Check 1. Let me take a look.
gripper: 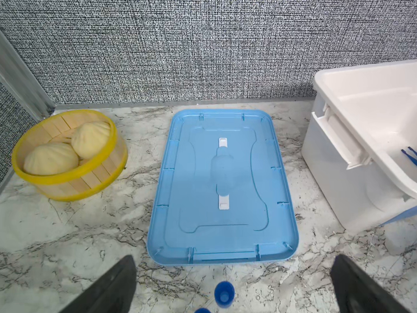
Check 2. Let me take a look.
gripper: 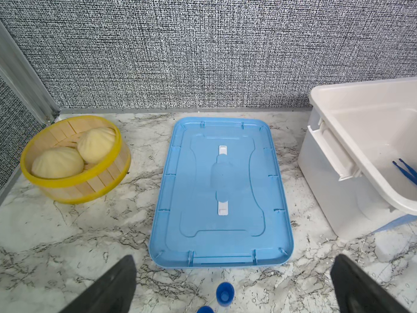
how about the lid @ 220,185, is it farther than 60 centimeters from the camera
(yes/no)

no

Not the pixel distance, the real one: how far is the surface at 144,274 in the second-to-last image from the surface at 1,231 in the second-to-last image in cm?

~25 centimeters

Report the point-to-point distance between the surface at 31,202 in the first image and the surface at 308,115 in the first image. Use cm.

~62 centimeters

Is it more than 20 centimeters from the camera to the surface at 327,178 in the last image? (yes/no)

yes

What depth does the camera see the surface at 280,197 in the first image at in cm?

~37 centimeters

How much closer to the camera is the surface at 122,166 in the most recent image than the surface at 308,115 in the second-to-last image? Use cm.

7 centimeters

